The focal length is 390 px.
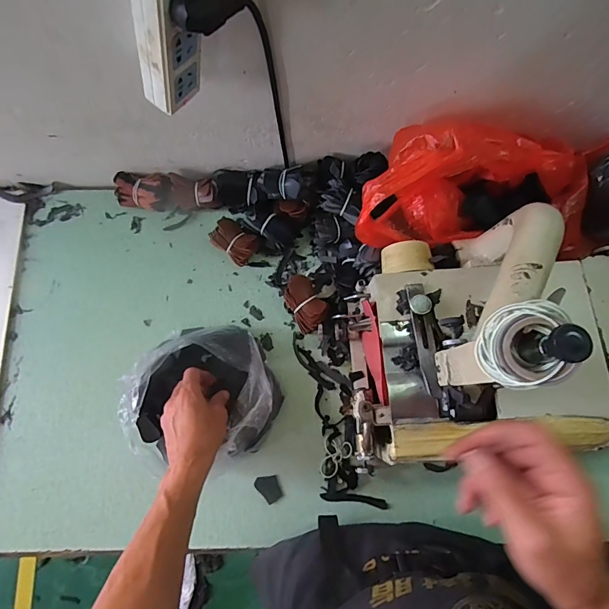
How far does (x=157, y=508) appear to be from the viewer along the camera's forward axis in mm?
385

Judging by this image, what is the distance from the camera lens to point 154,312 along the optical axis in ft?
2.003

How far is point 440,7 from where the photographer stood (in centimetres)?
36.4

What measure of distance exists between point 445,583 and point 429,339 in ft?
0.744

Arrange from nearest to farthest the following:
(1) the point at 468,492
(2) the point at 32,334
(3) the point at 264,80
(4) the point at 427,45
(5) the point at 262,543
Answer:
(1) the point at 468,492
(4) the point at 427,45
(3) the point at 264,80
(5) the point at 262,543
(2) the point at 32,334

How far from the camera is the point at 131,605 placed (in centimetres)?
31.6

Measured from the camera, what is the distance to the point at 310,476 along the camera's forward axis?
55.1 centimetres

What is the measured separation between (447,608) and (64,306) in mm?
623

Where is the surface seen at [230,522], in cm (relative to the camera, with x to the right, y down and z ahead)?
(-10.1, 29.6, 53.4)

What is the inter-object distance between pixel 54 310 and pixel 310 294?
401 mm

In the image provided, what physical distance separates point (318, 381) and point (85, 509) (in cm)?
36.4

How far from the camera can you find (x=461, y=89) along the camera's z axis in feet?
1.524

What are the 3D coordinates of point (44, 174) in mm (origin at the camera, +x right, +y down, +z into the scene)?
(-422, -212, 639)

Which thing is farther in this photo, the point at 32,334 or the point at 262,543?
the point at 32,334

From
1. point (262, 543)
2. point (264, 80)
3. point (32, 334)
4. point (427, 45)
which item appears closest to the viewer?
point (427, 45)

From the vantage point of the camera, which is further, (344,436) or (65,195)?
(65,195)

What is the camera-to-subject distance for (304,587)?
1.405ft

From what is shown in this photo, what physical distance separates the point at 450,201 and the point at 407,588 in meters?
0.447

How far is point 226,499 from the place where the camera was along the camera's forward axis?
542 mm

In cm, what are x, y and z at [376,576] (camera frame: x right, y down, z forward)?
(7.1, 26.7, 38.5)

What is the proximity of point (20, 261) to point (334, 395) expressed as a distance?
53.9cm

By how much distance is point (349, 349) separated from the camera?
0.590m

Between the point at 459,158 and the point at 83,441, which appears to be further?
the point at 83,441
